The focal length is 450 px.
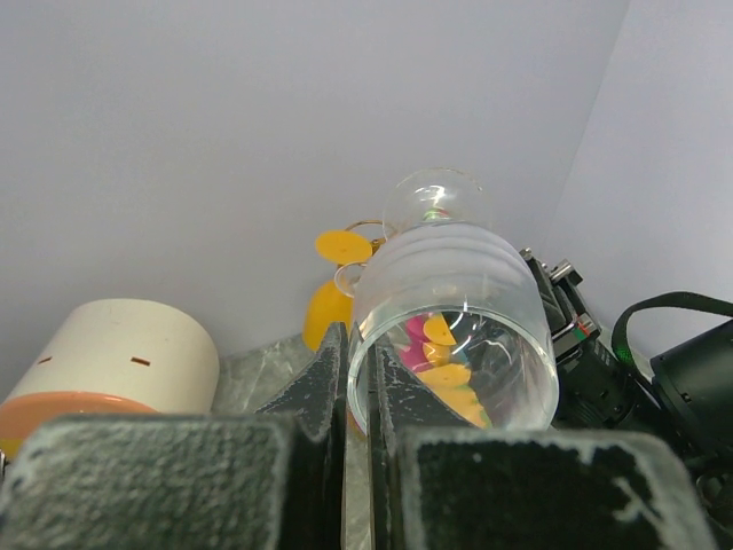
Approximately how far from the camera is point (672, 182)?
82.0 centimetres

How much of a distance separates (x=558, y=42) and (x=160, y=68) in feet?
2.167

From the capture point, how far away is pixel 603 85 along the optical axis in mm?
891

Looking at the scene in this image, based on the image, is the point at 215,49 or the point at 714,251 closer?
the point at 215,49

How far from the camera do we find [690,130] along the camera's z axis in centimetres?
77.2

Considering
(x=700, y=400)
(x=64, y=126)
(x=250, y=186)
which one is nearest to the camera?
(x=700, y=400)

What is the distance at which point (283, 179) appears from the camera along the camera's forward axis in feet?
2.283

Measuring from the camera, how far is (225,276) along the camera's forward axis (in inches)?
29.67

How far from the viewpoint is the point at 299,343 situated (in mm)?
907

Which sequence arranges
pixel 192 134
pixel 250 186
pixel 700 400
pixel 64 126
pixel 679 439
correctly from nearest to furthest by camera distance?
1. pixel 700 400
2. pixel 679 439
3. pixel 64 126
4. pixel 192 134
5. pixel 250 186

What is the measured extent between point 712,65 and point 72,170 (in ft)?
3.155

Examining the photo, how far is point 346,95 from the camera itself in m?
0.661

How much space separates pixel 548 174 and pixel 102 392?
36.60 inches

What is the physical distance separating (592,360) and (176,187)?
0.569 meters

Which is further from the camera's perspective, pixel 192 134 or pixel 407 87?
pixel 407 87

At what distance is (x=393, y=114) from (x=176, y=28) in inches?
13.17

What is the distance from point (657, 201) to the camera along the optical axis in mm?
854

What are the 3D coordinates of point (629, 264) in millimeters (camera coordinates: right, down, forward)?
(558, -29, 942)

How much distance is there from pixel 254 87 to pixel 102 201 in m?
0.251

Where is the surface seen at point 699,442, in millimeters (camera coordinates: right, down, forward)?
(181, 89, 240)

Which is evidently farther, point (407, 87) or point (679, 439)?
point (407, 87)

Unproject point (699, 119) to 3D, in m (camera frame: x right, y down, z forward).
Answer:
(0.568, -0.269, 0.755)

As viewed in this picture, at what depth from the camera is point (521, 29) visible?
733mm
